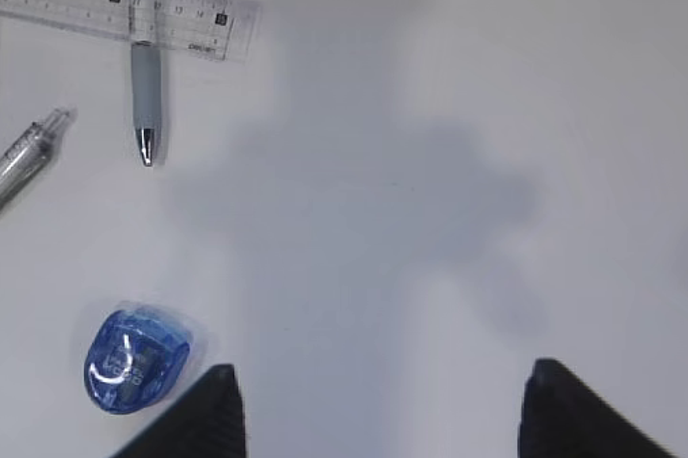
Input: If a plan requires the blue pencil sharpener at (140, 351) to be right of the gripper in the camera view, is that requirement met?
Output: No
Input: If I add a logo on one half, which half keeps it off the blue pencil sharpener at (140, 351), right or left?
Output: Right
